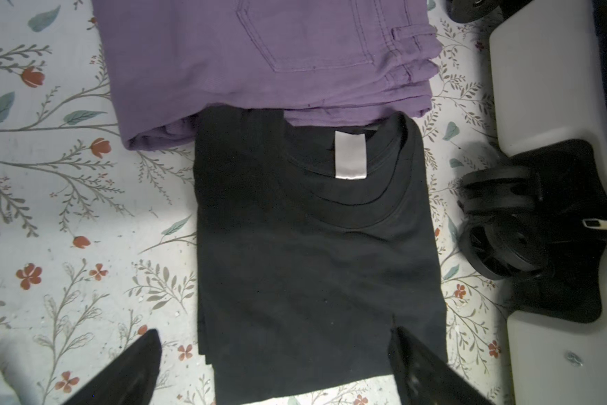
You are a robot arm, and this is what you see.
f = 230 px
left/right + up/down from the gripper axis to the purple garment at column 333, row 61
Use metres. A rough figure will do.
0.06 metres to the right and 0.11 metres up.
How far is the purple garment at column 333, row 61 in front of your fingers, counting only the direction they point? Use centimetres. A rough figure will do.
21 centimetres.
